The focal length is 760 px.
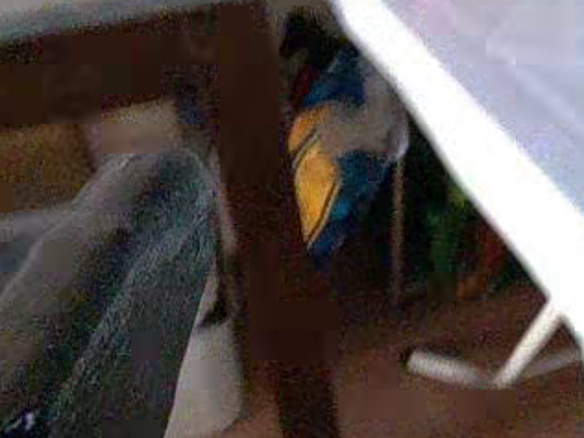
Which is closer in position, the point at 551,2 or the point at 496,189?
the point at 496,189

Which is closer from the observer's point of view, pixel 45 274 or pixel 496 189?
pixel 45 274

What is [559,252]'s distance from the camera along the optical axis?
0.788 ft

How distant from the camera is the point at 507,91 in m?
0.306

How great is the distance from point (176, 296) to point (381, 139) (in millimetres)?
819

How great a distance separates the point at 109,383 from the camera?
72mm

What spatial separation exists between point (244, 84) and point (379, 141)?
0.349m

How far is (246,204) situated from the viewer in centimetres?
64.2

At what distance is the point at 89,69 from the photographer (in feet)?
1.801

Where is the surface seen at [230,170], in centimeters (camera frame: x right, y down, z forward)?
(-4.9, -4.0, 62.0)

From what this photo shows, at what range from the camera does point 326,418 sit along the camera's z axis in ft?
2.702

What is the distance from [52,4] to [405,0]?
234mm

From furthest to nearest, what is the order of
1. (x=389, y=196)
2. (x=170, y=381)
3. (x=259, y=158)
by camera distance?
(x=389, y=196), (x=259, y=158), (x=170, y=381)

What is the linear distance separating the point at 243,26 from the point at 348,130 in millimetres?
376

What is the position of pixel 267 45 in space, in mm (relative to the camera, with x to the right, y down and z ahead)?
(-18, -130, 559)

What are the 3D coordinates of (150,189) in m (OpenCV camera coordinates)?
(-0.016, -0.004, 0.090)

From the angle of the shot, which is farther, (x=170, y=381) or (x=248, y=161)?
(x=248, y=161)

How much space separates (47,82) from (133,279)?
1.675 feet

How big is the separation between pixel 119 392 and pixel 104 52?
0.500 metres

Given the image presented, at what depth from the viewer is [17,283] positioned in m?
0.075

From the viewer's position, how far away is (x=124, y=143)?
43.59 inches

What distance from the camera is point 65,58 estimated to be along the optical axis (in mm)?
540

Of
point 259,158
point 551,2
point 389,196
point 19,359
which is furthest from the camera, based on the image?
point 389,196
